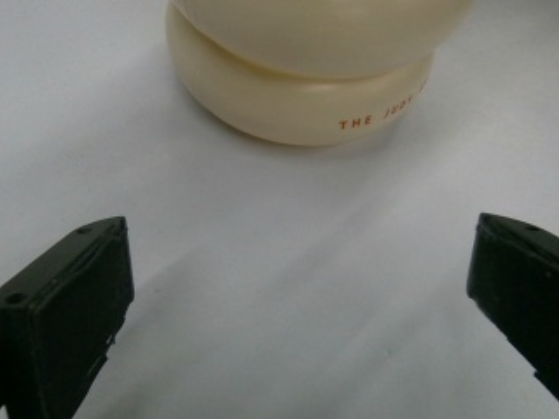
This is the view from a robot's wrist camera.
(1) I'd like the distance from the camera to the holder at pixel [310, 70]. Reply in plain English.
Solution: 4.2 in from the camera.
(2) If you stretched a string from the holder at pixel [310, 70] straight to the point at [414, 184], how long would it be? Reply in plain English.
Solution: It's about 2.6 in.
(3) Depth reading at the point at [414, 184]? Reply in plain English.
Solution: Looks like 5.8 in.
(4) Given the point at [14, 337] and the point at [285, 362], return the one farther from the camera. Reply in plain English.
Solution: The point at [285, 362] is the farther one.
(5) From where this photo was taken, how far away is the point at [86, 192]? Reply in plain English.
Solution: I'd estimate 5.0 in.
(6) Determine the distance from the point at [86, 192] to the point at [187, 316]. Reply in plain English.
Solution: That's roughly 2.2 in.
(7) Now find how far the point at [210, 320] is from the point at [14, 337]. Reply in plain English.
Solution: My estimate is 2.4 in.
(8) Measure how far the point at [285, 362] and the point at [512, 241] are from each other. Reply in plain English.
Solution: Estimated: 2.7 in.
